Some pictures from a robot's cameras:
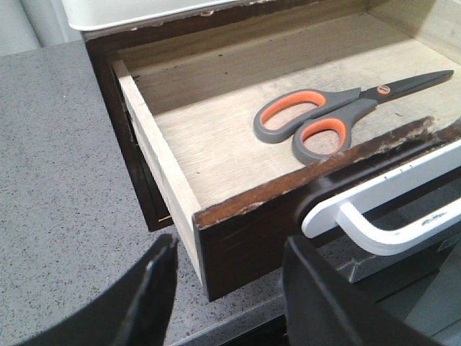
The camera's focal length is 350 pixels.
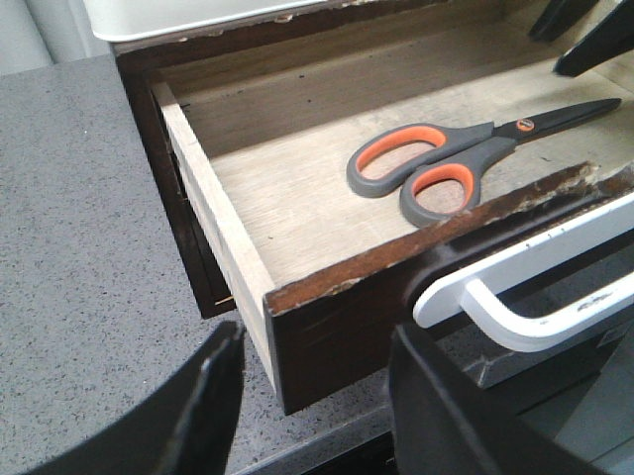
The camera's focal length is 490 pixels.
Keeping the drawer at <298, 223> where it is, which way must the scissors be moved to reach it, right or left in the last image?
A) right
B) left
B)
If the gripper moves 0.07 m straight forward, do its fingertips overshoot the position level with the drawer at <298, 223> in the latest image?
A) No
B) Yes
A)
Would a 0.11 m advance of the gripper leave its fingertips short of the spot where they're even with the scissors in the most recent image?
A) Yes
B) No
A)
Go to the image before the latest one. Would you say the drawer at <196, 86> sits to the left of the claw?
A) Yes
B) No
A)
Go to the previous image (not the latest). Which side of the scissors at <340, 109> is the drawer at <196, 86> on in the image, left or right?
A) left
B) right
A)
